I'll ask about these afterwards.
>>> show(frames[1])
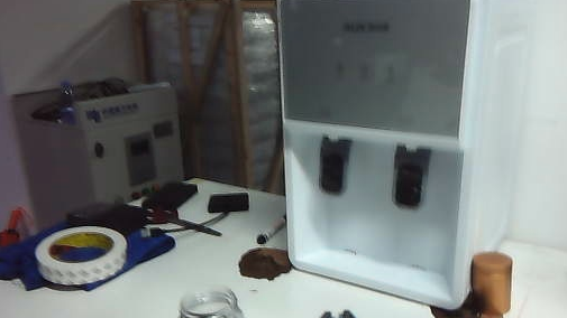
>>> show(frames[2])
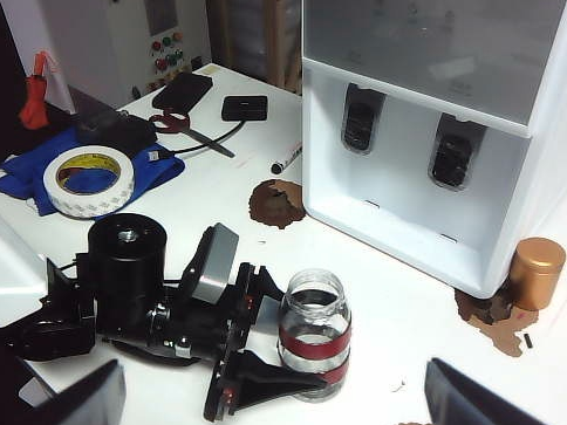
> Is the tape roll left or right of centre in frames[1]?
left
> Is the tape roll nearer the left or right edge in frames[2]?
left
